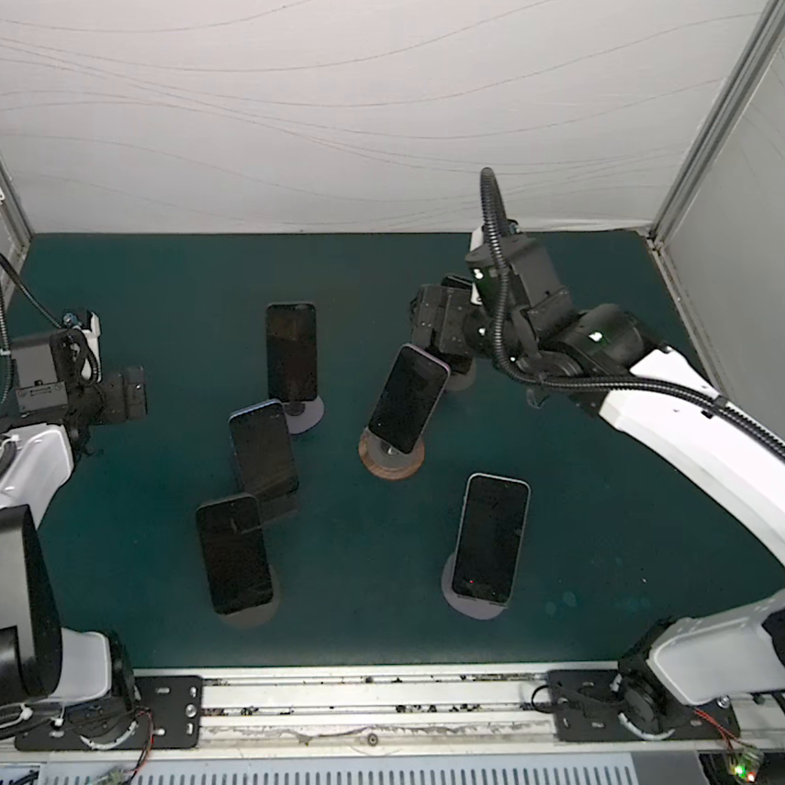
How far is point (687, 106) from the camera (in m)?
1.08
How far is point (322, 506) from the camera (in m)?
0.91
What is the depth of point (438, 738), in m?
0.74
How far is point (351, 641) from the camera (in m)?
0.81
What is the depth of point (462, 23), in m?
0.97
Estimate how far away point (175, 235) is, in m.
1.24
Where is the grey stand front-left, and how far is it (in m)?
(248, 619), 0.807 m
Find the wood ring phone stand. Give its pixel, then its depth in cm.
(384, 461), 95.0 cm
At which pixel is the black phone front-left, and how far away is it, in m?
(230, 533), 0.750 m
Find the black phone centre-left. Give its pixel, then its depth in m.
(262, 442), 0.822 m
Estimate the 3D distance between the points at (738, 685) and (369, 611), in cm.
39.6
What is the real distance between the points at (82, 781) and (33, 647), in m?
0.41
